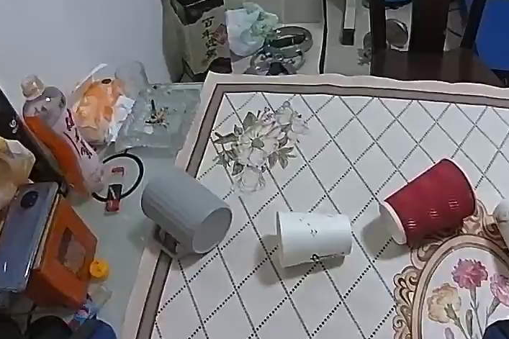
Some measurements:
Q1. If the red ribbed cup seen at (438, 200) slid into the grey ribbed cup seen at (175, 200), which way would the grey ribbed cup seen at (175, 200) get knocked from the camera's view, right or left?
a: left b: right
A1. a

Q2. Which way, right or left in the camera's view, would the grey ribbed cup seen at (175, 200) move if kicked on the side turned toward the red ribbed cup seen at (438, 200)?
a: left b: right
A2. a

